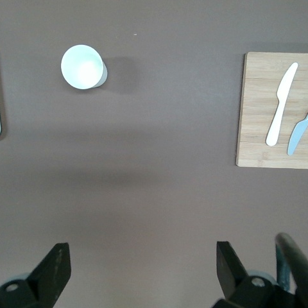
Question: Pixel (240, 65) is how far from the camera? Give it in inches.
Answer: 20

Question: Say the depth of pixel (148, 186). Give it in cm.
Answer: 57

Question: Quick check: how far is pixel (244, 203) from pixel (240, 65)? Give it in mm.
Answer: 303

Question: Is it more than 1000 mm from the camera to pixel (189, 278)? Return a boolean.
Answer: false

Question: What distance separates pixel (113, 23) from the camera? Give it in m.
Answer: 0.51

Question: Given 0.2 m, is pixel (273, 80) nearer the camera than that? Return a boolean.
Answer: false

